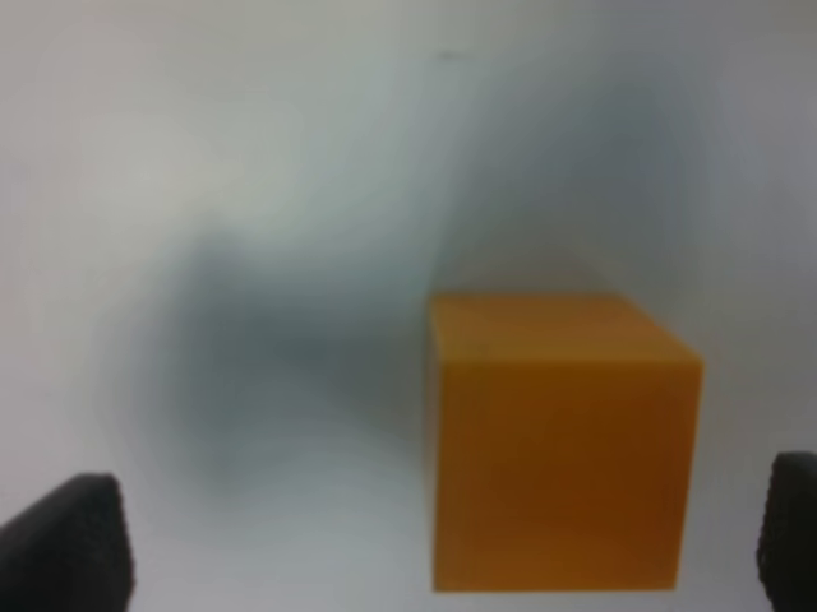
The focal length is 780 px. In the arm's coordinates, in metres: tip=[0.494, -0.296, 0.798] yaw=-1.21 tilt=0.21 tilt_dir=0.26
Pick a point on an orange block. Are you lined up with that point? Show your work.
Orange block: at (563, 404)
Where the gripper would land: (427, 500)
Error right in the image ≈ 0.020 m
Error up in the image ≈ 0.016 m
Image right, in the arm's axes = (cos(yaw), sin(yaw)) = (cos(-1.21), sin(-1.21)) = (0.353, -0.936)
Image up, in the arm's axes = (-sin(yaw), cos(yaw)) = (0.936, 0.353)
Move = error right × image right + error up × image up = 0.020 × (0.353, -0.936) + 0.016 × (0.936, 0.353) = (0.022, -0.013) m
Target = tip + move = (0.494, -0.296) + (0.022, -0.013) = (0.516, -0.309) m
Distance to move = √(0.022² + (-0.013)²) = 0.026 m
Lined up (within 0.02 m)? 0.026 ≥ 0.02, so no
